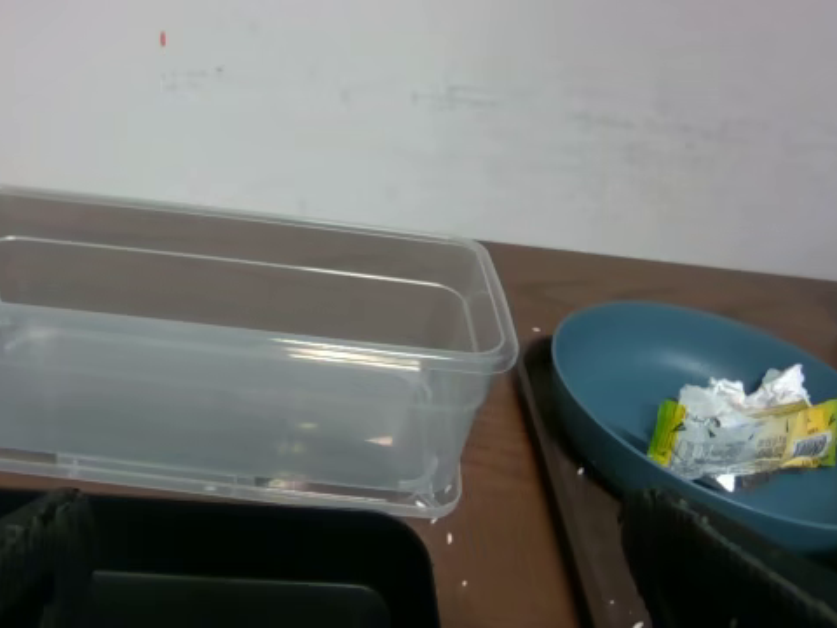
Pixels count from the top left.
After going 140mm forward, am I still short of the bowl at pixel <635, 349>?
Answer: yes
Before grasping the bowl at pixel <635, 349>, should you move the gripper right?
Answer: yes
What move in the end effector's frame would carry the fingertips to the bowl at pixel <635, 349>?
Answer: right by 211mm / down by 137mm / forward by 297mm
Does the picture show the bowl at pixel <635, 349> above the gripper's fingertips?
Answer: yes
